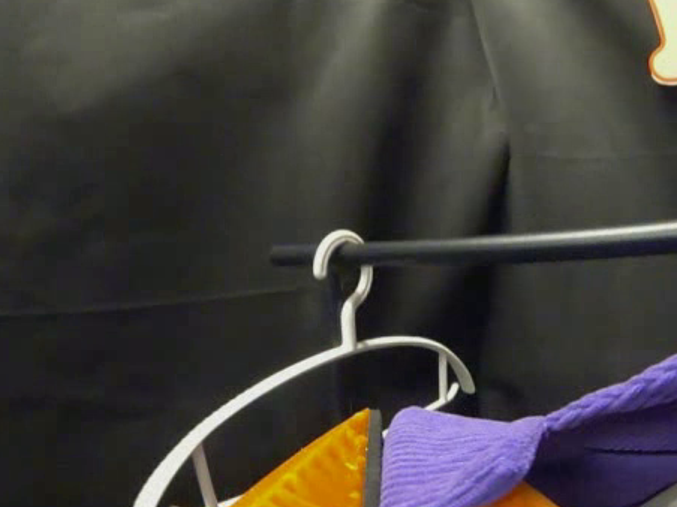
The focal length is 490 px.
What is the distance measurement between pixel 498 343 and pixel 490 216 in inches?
7.68

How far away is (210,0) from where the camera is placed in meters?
0.418

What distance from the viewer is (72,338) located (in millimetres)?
331

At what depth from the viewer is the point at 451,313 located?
565 millimetres

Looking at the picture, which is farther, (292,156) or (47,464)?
(292,156)

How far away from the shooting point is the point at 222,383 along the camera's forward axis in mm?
396

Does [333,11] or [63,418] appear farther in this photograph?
[333,11]

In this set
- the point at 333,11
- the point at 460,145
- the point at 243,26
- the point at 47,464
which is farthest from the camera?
the point at 460,145

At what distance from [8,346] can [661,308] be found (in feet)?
2.138

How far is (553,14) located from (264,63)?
0.448 meters

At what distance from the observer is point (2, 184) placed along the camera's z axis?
0.303 meters

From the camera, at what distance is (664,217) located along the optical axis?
0.462m

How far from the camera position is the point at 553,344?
556 millimetres

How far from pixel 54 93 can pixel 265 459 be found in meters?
0.409

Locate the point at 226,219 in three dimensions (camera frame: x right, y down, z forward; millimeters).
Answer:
(-98, -32, 411)

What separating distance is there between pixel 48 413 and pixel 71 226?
0.172 m

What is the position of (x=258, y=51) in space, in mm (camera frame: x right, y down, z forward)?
(-87, -231, 445)

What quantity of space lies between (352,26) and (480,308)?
438 millimetres

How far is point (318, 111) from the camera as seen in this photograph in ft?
1.565

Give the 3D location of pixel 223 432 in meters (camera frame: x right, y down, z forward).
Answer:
(-0.104, 0.183, 0.393)

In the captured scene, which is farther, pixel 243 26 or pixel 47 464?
pixel 243 26

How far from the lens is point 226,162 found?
1.363ft

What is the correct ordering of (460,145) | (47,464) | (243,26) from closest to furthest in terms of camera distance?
(47,464)
(243,26)
(460,145)
